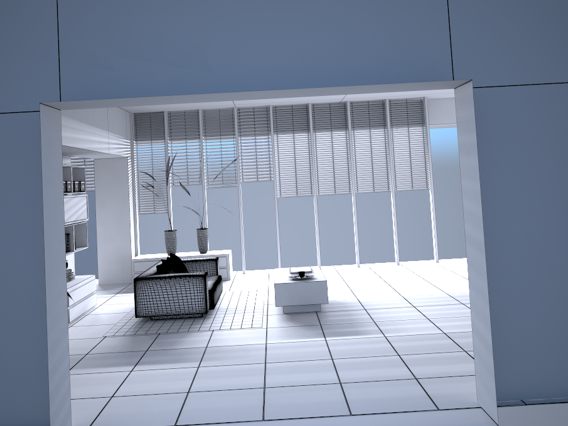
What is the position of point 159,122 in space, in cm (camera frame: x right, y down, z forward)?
(-232, -169, 1017)

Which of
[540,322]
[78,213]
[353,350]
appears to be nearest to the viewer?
[540,322]

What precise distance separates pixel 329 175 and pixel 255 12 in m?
6.50

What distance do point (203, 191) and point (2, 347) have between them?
20.7 feet

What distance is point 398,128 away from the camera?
10.2 metres

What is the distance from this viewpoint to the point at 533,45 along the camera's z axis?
3.94 m

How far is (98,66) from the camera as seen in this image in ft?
12.7

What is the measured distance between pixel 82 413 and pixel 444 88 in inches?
140

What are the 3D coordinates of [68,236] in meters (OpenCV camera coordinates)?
(-3.05, 0.32, 7.87)

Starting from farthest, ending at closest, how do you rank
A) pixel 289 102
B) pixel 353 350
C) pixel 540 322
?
pixel 289 102, pixel 353 350, pixel 540 322

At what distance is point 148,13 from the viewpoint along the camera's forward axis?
3.86 metres

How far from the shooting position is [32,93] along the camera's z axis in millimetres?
3878

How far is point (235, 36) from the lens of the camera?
3.89 m

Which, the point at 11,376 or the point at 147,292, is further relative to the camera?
the point at 147,292

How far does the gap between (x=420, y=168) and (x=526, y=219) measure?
6428 mm

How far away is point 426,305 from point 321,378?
2.78m

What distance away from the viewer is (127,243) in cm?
987

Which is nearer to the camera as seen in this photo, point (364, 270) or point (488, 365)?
point (488, 365)

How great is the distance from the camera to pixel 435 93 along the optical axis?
981cm

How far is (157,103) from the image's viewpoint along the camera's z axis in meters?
3.83

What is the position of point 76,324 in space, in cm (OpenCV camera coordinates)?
(-258, 137, 702)

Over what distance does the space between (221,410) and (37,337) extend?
4.59ft
